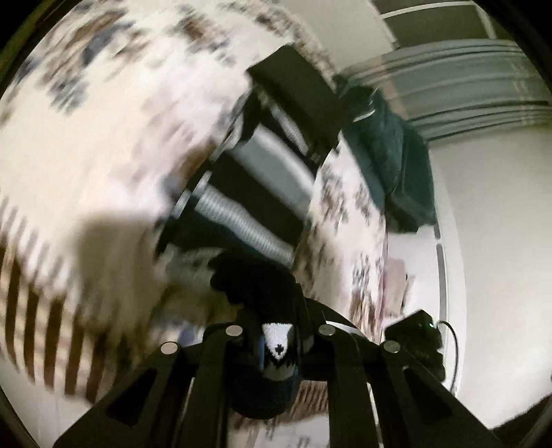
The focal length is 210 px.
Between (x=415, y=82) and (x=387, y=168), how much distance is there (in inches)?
38.99

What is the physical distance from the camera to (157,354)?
6.3cm

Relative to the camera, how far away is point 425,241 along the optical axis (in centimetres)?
99.4

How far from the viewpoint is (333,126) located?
0.517m

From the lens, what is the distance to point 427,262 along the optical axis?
92.7cm

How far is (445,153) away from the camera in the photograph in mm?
1203

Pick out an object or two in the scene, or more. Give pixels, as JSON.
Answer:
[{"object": "fleece blanket", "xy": [86, 172]}, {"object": "floral sheet", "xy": [348, 221]}, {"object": "knitted garment", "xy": [242, 214]}]

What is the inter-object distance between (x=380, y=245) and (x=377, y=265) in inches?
4.95

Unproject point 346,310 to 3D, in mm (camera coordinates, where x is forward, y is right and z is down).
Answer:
(542, 203, 216)

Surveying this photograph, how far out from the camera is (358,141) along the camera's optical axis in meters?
0.802

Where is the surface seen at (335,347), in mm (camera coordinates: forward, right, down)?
(71, 24, 45)

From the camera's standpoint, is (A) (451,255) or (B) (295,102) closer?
(B) (295,102)

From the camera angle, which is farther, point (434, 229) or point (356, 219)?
point (434, 229)

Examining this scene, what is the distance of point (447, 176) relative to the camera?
110.8cm

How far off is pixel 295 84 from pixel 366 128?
0.503m

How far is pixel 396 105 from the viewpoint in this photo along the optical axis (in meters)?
1.236

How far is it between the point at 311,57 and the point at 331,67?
274 mm

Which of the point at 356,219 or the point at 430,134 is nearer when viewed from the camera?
the point at 356,219
